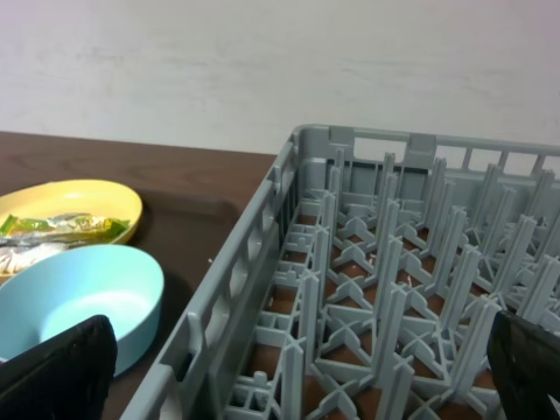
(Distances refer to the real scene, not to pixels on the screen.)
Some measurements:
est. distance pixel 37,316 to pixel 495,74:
60 cm
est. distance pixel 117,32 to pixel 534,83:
62 cm
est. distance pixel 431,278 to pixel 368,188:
17 cm
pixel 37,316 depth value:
30 cm
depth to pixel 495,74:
52 cm
